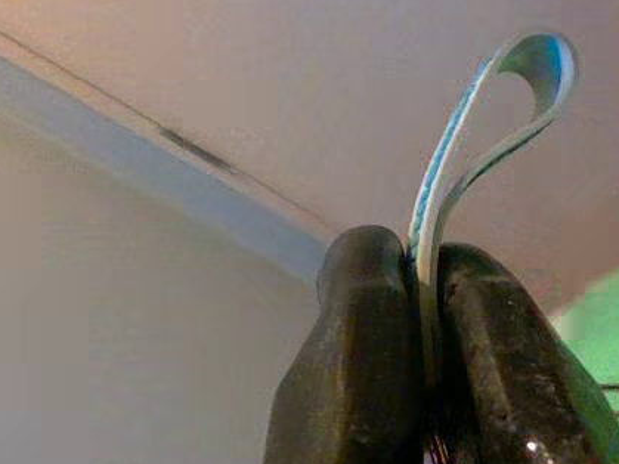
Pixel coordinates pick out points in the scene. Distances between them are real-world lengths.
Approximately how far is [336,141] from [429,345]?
2.641 feet

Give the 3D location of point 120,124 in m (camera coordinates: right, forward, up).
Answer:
(-0.280, 0.925, 0.160)

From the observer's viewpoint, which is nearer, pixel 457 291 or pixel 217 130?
pixel 457 291

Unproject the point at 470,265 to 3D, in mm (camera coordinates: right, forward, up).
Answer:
(21, 77, -4)

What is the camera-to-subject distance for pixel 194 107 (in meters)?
0.892

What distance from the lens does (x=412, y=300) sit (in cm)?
7.4

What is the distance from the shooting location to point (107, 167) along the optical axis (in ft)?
3.157

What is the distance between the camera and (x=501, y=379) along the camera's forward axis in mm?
59

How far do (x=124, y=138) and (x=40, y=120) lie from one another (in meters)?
0.128

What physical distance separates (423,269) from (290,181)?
0.846m

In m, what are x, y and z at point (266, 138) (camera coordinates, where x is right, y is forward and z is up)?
(-0.061, 0.891, 0.138)

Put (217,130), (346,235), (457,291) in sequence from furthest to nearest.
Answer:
(217,130) → (346,235) → (457,291)

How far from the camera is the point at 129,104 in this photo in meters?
0.917

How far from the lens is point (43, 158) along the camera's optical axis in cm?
91.8

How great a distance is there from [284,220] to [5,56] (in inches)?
18.35

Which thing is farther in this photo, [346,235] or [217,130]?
[217,130]

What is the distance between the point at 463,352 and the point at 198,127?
0.881 metres

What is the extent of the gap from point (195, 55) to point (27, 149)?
0.289m

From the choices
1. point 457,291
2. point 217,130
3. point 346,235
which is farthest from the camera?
point 217,130

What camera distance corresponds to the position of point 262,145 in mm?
899

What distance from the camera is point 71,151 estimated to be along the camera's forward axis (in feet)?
3.113

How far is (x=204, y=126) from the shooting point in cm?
90.6
